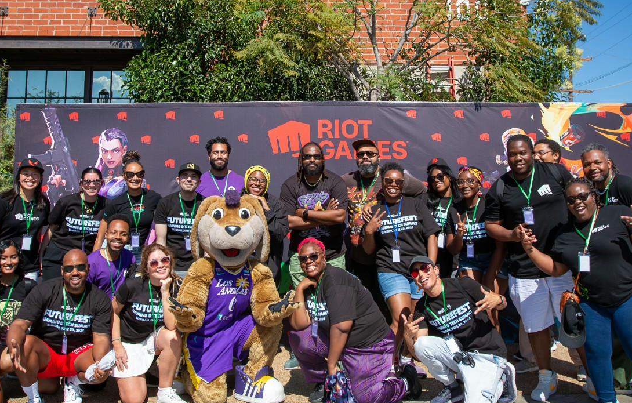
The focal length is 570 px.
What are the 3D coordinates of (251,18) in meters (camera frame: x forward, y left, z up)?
(8.26, 0.94, 2.69)

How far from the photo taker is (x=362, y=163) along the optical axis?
5233mm

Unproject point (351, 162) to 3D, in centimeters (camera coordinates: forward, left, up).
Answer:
(681, -42, 48)

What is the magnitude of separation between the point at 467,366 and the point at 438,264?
4.89 ft

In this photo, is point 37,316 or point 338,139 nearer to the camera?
point 37,316

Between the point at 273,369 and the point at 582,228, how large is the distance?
2.89 metres

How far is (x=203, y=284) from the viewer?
4.36m

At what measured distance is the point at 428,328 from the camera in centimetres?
442

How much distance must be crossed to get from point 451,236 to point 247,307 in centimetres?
194

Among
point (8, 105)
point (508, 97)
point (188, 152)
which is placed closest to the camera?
point (188, 152)

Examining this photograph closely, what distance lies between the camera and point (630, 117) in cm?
703

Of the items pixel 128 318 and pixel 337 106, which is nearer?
pixel 128 318

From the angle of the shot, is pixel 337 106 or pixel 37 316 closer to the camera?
pixel 37 316

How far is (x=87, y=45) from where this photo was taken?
1109 centimetres

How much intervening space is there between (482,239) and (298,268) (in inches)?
66.6

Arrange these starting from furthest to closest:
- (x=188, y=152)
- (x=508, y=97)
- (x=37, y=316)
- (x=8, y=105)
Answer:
(x=8, y=105)
(x=508, y=97)
(x=188, y=152)
(x=37, y=316)

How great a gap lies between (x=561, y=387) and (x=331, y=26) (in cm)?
575

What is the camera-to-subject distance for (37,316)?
423cm

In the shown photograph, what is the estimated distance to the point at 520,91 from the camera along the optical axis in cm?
841

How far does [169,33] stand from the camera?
8.91 m

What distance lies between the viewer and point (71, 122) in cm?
675

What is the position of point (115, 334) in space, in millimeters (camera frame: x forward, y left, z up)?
(4417, 1551, -1030)

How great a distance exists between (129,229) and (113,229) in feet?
1.17
